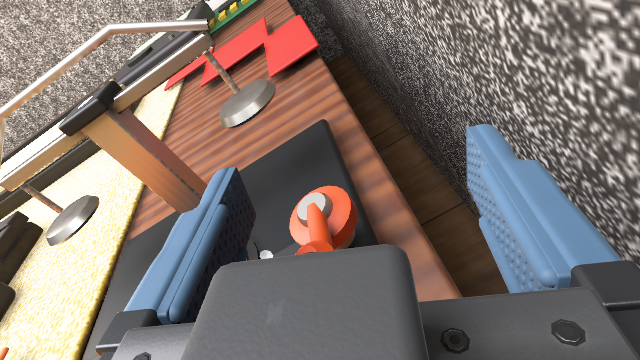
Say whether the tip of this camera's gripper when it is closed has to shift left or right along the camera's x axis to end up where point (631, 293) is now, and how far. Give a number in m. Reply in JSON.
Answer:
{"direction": "right", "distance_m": 0.047}

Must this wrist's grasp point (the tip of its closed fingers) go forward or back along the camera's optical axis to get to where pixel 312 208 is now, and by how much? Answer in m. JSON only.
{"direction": "forward", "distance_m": 0.061}

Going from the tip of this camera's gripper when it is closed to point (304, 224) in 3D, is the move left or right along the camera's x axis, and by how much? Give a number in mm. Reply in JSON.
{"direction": "left", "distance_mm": 23}

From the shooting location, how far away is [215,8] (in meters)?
1.708

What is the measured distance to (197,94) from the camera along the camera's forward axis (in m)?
0.845

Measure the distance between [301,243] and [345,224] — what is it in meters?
0.030

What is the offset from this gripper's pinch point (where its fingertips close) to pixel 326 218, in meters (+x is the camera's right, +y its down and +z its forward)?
(-0.010, 0.025, 0.058)

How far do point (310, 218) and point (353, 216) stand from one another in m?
0.028

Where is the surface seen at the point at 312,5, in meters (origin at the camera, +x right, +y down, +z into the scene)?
(-0.049, -1.130, 2.372)

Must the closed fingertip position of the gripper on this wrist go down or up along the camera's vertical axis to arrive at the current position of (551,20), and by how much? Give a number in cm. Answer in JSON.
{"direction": "up", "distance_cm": 11.0}

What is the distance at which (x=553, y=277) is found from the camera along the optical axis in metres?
0.081

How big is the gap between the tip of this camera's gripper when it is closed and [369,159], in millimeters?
185

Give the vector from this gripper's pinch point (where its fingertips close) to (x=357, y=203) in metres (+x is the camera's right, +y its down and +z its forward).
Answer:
(0.016, 0.020, 0.127)

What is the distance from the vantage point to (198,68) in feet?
3.424

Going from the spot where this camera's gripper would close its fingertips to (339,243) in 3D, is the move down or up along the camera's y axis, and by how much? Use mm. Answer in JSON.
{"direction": "down", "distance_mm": 40}

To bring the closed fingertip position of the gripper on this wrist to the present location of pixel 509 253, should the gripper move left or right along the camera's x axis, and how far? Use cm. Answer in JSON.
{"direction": "right", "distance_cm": 4.3}

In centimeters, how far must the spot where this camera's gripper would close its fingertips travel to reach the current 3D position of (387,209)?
13.4

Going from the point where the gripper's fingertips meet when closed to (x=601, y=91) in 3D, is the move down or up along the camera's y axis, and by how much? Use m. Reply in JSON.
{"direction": "up", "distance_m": 0.058}

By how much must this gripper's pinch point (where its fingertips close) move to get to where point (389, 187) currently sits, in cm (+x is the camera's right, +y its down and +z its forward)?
(4.3, 0.8, 14.2)

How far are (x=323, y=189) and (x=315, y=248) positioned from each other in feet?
0.255
